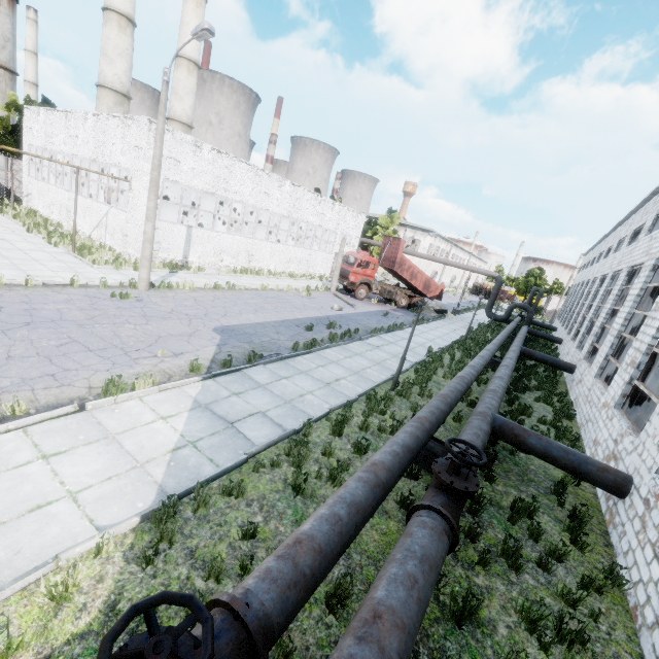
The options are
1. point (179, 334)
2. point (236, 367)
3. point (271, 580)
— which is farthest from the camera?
point (179, 334)

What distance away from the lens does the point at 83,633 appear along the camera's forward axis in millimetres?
3451

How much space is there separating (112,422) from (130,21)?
4110 centimetres

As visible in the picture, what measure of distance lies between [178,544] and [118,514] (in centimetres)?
102

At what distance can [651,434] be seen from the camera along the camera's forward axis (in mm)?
7328

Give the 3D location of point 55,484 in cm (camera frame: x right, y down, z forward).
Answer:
(-413, 233, 496)

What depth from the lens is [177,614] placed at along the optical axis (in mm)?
3822

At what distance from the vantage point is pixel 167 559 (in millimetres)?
4359

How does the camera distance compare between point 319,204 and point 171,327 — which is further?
point 319,204

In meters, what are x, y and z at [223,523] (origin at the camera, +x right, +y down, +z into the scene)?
(-1.62, 2.99, 5.07)

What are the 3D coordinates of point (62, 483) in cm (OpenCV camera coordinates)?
(-406, 234, 500)

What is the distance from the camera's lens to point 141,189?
738 inches

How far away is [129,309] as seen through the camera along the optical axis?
12492 millimetres

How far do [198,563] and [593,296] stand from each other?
2978 cm

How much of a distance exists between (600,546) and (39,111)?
39002 mm

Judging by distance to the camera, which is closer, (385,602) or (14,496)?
(385,602)

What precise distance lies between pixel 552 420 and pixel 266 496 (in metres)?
11.5

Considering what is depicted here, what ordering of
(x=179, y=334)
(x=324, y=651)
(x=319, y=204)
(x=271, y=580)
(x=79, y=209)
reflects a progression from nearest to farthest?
(x=271, y=580), (x=324, y=651), (x=179, y=334), (x=79, y=209), (x=319, y=204)

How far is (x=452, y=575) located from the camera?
5.25 metres

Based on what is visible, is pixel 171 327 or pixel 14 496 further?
pixel 171 327

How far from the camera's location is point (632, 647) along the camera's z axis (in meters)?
4.89

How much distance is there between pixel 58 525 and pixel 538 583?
7381mm

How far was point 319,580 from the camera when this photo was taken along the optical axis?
11.6 ft
